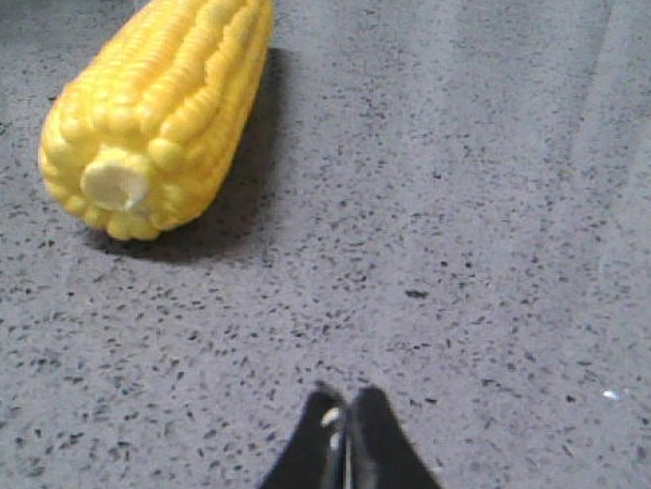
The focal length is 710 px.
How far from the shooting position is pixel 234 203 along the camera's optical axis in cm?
23.2

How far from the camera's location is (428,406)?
0.17 m

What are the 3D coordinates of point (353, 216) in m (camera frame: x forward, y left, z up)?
(0.231, -0.009, 0.009)

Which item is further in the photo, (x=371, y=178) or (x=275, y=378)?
(x=371, y=178)

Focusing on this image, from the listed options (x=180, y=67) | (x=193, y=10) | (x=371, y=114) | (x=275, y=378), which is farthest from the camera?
(x=371, y=114)

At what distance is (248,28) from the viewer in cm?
24.9

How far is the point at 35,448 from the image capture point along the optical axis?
6.13 inches

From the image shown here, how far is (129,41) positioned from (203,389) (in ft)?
0.34

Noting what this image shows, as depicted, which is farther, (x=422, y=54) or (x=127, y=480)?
(x=422, y=54)

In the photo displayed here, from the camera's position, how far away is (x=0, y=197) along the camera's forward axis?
0.739 ft

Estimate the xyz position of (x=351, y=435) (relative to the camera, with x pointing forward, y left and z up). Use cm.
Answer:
(9.7, -0.3, -2.6)

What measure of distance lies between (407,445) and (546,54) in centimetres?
30.2

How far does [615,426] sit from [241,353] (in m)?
0.09

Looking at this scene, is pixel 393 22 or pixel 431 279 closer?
pixel 431 279

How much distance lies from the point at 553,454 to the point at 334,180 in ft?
0.40

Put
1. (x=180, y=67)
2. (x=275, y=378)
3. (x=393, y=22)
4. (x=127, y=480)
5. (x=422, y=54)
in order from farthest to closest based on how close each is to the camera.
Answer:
1. (x=393, y=22)
2. (x=422, y=54)
3. (x=180, y=67)
4. (x=275, y=378)
5. (x=127, y=480)

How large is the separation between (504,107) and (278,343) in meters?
0.17

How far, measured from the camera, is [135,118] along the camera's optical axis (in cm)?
18.2

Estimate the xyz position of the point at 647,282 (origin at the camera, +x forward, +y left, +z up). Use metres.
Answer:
(0.215, -0.098, -0.011)

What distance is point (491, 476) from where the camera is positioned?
6.18 inches

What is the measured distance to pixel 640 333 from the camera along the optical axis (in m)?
0.20

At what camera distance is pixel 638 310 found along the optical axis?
20.4cm

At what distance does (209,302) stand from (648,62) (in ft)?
0.89
